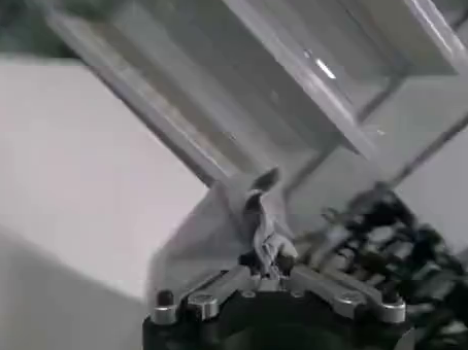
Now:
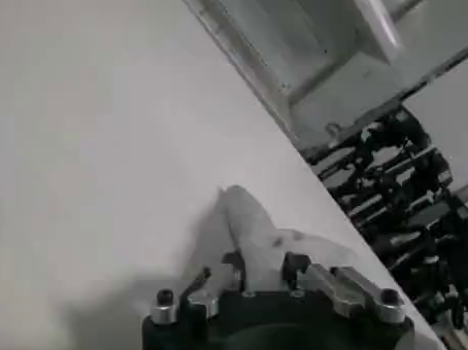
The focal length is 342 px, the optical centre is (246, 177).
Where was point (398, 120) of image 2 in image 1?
[389, 205]
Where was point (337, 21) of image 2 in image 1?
[317, 119]
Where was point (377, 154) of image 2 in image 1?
[372, 235]
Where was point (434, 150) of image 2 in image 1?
[427, 226]
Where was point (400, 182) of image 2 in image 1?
[399, 256]
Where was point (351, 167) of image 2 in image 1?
[347, 252]
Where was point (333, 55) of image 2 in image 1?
[319, 147]
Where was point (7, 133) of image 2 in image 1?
out of view
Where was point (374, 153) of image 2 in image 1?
[369, 234]
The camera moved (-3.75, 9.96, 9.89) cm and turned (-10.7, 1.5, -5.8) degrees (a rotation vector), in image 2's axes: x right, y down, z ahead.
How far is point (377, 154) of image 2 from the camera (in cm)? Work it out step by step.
Same point in image 1: (372, 235)
Lens distortion: small
Corrected for the turn = (372, 235) rotated by (10.7, -1.5, 5.8) degrees = (357, 182)
Disparity in y = 182 - 154 = 28 px
Pixels from centre = 182 - 177 = 5 px
Depth = (focal length * move down - pixels from centre * move ahead) / disparity = (342 * 9.96 - 5 * 9.89) / 28 = (3406.32 - 49.45) / 28 = 3356.87 / 28 = 119.9 cm
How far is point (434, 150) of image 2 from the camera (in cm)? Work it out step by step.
Same point in image 1: (427, 226)
Lens distortion: small
Corrected for the turn = (427, 226) rotated by (10.7, -1.5, 5.8) degrees = (411, 179)
Disparity in y = 179 - 150 = 29 px
Pixels from centre = 179 - 177 = 2 px
Depth = (focal length * move down - pixels from centre * move ahead) / disparity = (342 * 9.96 - 2 * 9.89) / 29 = (3406.32 - 19.78) / 29 = 3386.54 / 29 = 116.8 cm
